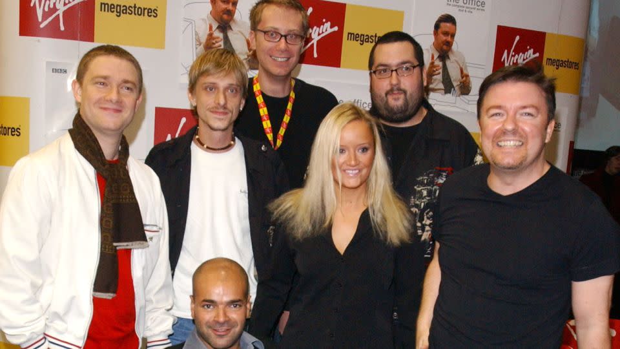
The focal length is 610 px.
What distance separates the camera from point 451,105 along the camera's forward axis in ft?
17.3

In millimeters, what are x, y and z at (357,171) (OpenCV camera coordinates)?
(239, -15, 3041)

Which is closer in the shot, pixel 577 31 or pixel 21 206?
pixel 21 206

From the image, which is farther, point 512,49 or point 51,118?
point 512,49

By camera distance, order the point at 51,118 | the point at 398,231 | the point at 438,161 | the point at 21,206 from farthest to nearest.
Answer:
the point at 51,118 → the point at 438,161 → the point at 398,231 → the point at 21,206

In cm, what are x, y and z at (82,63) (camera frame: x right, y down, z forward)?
(-107, -52, 284)

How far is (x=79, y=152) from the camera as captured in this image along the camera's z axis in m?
2.67

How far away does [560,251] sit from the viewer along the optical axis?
91.5 inches

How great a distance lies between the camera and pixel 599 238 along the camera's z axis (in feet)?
7.40

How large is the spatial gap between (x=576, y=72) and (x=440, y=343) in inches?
156

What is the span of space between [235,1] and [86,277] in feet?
8.65

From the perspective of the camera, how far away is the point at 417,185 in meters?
3.47

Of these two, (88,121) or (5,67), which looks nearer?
(88,121)

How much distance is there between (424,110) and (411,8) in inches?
62.1

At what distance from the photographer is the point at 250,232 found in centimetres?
330

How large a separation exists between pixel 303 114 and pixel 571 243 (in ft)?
6.57

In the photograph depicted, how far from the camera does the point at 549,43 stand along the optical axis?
5.51 metres

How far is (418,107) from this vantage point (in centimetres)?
368

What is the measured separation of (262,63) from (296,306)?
1581 mm

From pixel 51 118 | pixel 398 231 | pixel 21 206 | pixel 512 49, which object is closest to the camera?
pixel 21 206

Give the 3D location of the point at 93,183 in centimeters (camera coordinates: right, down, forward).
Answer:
(-97, 4, 271)

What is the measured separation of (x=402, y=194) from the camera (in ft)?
11.5

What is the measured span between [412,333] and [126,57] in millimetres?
1925
